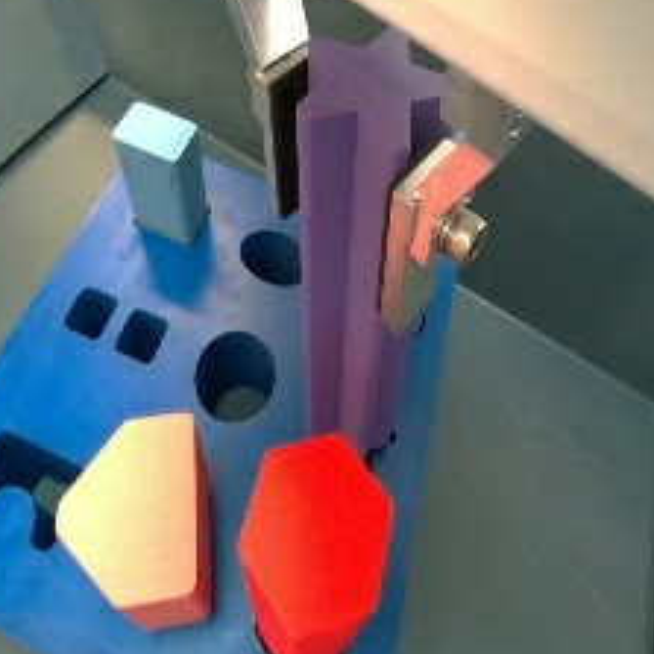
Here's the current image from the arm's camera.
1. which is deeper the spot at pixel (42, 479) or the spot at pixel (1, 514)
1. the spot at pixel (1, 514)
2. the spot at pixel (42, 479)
2
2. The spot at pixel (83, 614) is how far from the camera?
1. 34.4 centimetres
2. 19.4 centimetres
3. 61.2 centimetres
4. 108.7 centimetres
2
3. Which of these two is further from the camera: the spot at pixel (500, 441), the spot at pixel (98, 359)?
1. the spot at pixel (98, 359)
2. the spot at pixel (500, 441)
2
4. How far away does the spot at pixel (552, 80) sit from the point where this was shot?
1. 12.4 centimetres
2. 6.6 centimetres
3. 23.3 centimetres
2
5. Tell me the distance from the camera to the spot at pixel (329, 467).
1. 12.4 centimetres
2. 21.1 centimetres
1
